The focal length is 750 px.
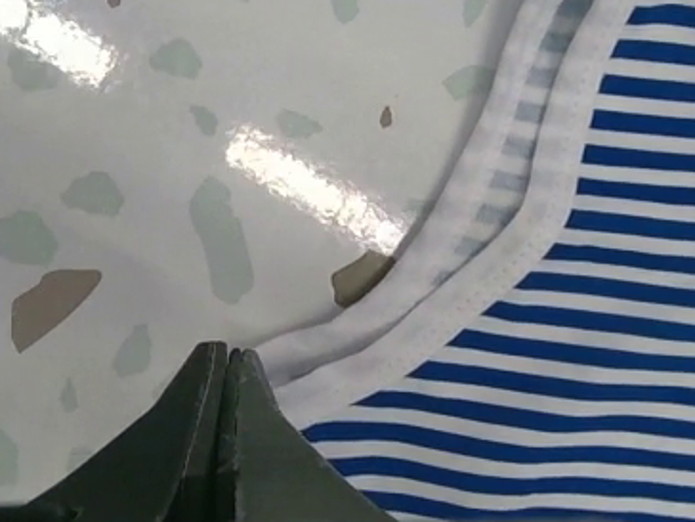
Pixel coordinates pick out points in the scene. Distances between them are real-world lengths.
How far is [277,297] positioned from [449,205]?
0.051 metres

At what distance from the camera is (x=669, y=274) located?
21.4cm

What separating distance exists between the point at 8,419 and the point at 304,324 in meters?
0.078

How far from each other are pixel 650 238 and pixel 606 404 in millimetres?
47

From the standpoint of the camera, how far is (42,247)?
0.175 m

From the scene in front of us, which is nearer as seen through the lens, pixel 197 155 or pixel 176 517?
pixel 176 517

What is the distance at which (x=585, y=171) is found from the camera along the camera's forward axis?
20.4 centimetres

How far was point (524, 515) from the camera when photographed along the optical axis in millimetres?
213

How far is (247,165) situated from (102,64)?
42 mm

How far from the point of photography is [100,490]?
0.077m

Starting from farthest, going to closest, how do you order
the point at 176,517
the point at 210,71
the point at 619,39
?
the point at 619,39
the point at 210,71
the point at 176,517

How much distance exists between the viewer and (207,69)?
0.177 m

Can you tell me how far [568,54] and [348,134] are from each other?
6.2cm

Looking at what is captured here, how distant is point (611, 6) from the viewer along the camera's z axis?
0.198m

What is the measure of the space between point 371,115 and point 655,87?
0.078 meters

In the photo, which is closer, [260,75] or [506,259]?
[260,75]

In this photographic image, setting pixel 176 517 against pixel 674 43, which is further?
pixel 674 43

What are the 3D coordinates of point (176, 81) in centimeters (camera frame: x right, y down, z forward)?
(-4.1, -4.3, 17.6)

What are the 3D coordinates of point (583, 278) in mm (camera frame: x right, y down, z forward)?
(63, 4, 208)

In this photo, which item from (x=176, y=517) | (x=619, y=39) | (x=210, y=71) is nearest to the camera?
(x=176, y=517)

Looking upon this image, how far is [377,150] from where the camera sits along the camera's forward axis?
19.0 centimetres

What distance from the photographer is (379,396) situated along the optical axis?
0.200 meters

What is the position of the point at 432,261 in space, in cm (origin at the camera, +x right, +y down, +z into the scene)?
(2.2, 0.0, 19.8)
